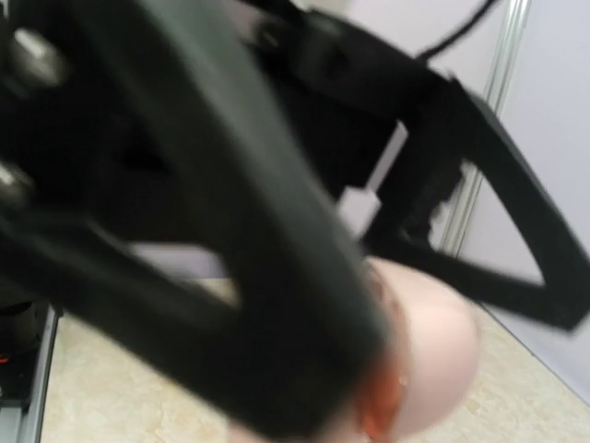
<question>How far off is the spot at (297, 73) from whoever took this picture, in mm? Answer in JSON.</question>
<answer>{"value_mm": 111}</answer>
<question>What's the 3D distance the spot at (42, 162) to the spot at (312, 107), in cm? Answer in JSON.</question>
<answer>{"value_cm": 7.5}</answer>
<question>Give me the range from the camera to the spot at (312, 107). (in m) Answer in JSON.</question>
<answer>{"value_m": 0.125}</answer>
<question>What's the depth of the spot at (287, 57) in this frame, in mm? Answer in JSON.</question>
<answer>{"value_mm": 113}</answer>
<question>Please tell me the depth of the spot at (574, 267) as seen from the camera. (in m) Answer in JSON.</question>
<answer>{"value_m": 0.104}</answer>
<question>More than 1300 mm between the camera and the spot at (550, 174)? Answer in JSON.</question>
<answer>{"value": false}</answer>
